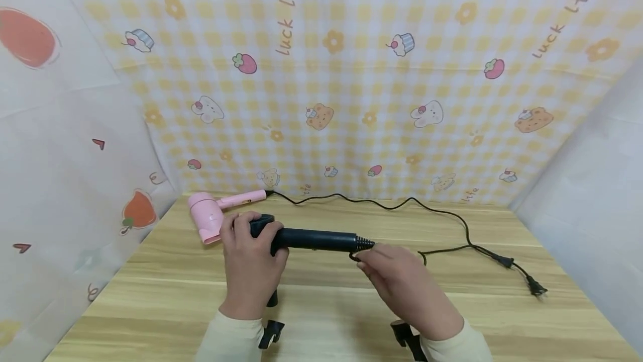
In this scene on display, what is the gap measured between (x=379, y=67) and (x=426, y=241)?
0.461 meters

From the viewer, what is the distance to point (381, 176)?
666mm

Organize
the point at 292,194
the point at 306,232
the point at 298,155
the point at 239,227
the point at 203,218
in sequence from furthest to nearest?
the point at 292,194 → the point at 298,155 → the point at 203,218 → the point at 306,232 → the point at 239,227

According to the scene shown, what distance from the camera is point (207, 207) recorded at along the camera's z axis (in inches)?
22.65

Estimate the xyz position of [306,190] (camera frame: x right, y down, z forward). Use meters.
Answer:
(-0.056, 0.034, 0.709)

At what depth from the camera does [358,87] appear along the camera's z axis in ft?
1.622

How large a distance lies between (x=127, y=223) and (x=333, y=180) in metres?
0.499

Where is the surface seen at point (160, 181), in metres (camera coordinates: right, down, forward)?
(-0.437, 0.004, 0.619)

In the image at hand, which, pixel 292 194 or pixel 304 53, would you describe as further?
pixel 292 194

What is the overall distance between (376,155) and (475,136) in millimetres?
244

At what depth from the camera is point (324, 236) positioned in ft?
1.209

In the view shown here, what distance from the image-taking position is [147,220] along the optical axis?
1.894ft

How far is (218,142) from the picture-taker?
60.1 cm

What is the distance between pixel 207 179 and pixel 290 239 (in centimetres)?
44.0

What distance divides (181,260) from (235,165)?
284mm

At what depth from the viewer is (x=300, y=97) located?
0.511 m

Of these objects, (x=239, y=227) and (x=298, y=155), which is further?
(x=298, y=155)

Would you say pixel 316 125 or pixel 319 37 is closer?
pixel 319 37

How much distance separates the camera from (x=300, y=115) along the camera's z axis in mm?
540

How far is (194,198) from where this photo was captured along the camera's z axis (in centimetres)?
59.3

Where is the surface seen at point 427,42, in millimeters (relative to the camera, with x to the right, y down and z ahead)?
(192, -288, 439)

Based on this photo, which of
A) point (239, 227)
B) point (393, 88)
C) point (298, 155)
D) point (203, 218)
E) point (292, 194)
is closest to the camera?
point (239, 227)

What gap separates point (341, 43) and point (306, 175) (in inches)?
14.34
